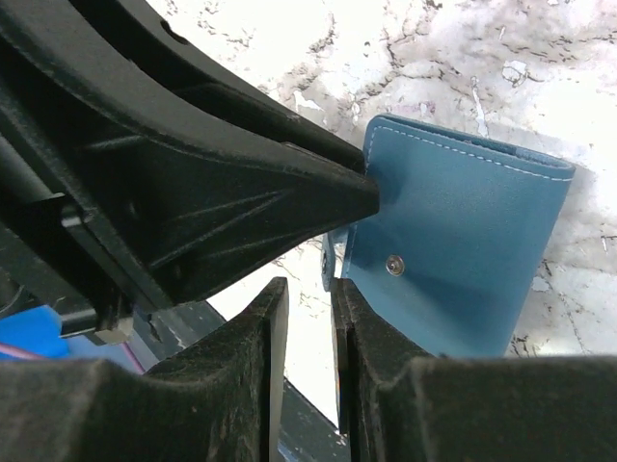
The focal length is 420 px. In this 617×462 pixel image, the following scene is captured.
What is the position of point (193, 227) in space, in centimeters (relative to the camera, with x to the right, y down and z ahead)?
(-3.5, -0.1, 12.8)

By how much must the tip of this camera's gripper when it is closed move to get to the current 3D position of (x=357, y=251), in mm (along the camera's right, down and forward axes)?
(19, -11, 24)

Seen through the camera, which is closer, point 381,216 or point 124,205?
point 124,205

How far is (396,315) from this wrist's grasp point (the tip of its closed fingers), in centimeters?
4.3

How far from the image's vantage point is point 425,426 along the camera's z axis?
0.105 feet

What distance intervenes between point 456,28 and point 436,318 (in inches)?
4.11

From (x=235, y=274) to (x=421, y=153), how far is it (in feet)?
0.249

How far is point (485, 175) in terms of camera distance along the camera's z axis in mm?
129

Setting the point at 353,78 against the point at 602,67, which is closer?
the point at 602,67

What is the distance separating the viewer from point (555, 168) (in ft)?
0.385

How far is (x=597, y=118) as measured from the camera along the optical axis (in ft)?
0.392

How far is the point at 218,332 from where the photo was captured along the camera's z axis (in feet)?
0.309

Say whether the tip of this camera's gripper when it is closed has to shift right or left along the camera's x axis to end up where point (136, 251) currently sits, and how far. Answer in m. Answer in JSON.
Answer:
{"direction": "left", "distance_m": 0.048}

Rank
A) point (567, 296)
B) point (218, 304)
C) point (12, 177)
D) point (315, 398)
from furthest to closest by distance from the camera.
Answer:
point (218, 304) → point (315, 398) → point (567, 296) → point (12, 177)

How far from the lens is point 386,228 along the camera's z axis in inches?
6.30

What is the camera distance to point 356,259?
175 mm

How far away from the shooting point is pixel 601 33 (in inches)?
4.48

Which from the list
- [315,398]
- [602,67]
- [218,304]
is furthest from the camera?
[218,304]

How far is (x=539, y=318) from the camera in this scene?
0.483 feet

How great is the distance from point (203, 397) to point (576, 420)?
0.117 feet

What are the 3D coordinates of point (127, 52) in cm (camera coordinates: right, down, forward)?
(-4.8, -4.7, 11.3)

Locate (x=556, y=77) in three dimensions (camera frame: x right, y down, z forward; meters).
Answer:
(0.077, -0.047, 0.124)

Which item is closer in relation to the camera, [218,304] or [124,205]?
[124,205]

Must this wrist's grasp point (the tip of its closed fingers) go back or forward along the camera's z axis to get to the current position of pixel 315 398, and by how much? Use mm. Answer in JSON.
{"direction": "forward", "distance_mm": 109}

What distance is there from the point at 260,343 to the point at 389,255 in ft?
0.281

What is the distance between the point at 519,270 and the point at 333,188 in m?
0.066

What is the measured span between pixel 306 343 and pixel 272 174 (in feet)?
0.504
